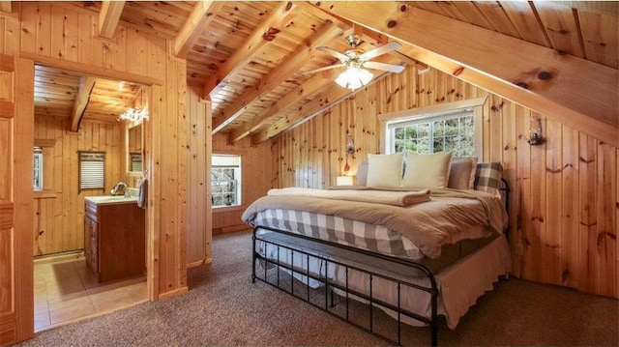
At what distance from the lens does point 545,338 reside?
77.3 inches

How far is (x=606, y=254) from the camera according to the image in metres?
2.66

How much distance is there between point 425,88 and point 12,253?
14.2 ft

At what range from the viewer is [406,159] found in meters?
3.42

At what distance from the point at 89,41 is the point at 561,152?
14.2 feet

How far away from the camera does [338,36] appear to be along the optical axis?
3051mm

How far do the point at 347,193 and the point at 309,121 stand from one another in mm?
3042

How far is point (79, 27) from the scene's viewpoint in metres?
2.21

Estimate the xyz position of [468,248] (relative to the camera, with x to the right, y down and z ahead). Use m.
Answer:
(1.29, 0.61, 2.35)

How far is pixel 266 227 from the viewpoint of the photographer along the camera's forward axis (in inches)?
111

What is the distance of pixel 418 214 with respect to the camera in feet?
5.86

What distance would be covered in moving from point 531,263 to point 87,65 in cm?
451

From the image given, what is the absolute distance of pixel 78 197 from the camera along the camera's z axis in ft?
14.0

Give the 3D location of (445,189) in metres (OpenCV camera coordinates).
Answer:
(1.32, 0.16, 2.81)

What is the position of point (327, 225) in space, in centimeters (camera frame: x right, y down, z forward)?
(14, 40, 220)

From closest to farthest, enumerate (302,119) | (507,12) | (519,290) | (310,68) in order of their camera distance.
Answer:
(507,12)
(519,290)
(310,68)
(302,119)

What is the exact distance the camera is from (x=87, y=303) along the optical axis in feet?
8.57

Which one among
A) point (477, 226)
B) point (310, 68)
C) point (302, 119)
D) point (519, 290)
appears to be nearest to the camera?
point (477, 226)

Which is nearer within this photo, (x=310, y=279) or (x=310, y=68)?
(x=310, y=279)

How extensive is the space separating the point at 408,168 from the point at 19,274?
3454 millimetres

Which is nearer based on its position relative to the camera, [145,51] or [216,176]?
[145,51]

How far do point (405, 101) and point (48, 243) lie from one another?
17.4ft

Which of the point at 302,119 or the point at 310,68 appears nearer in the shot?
the point at 310,68
